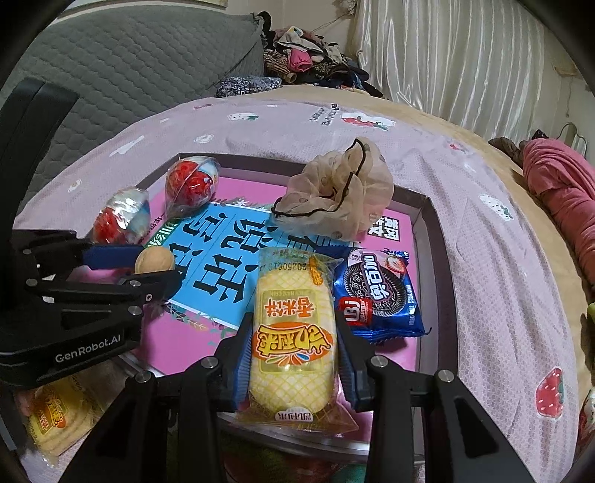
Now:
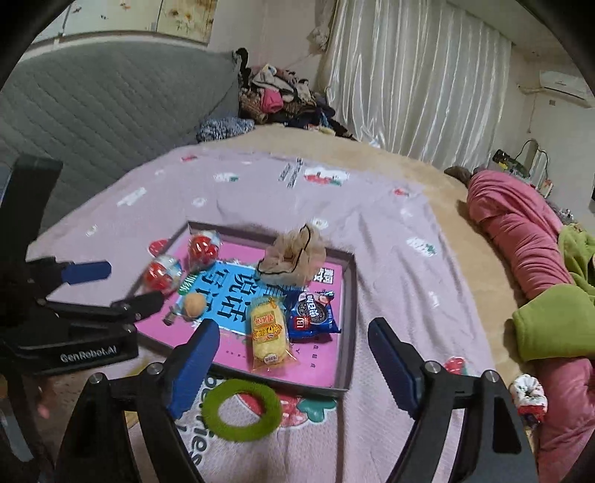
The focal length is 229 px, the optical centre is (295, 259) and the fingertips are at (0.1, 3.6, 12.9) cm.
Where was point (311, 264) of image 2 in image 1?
[368, 201]
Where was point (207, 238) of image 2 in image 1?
[193, 163]
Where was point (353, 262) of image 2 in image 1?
[430, 208]
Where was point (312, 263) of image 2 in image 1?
[370, 199]
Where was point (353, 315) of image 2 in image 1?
[444, 296]
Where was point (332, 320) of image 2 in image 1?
[414, 307]
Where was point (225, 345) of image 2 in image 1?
[196, 350]
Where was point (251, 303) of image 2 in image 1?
[257, 267]
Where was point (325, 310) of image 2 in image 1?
[402, 287]
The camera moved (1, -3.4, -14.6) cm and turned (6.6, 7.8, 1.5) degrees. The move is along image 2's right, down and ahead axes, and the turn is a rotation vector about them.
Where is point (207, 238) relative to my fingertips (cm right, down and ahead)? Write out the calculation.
Match in image 1: (193, 163)
Lens distortion: too large to triangulate
Estimated depth ≈ 32.9 cm
Right of the camera ≈ -13.3 cm
Down from the camera ≈ -3.3 cm
From the fingertips = (right, down, depth) - fingertips = (-13.3, -3.3, 32.9) - (0.1, 3.6, 12.9) = (-13.4, -6.9, 20.0) cm
Between the fingers? no
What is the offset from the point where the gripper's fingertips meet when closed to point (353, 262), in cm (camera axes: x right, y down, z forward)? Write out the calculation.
Match in image 1: (430, 208)
Lens distortion: too large to triangulate
Estimated depth ≈ 36.3 cm
Right of the camera ≈ 9.4 cm
Down from the camera ≈ 0.4 cm
From the fingertips = (right, down, depth) - fingertips = (9.4, 0.4, 36.3) - (0.1, 3.6, 12.9) = (9.3, -3.2, 23.4) cm
Between the fingers? no
